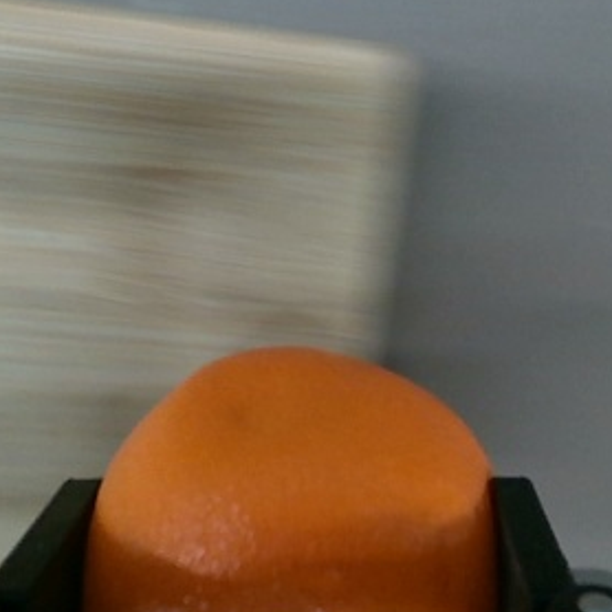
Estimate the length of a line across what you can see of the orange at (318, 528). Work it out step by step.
Real size ≈ 6.3 cm
Endpoints: (91, 528), (492, 528)
Apparent size = 492 - 91 = 401 px
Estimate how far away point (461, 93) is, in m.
0.222
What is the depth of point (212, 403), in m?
0.142
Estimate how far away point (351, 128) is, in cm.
20.5
